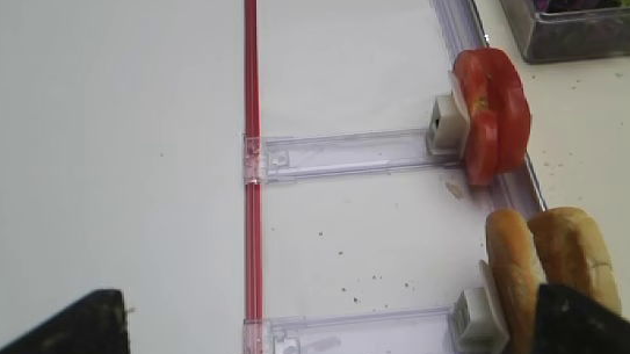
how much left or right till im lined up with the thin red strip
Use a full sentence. Laterally, the thin red strip lies away from the gripper tips by 4.4 centimeters left.
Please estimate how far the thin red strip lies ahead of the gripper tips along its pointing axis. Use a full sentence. In the pointing direction, the distance still to close between the jaws and the thin red strip is 20.8 centimeters.
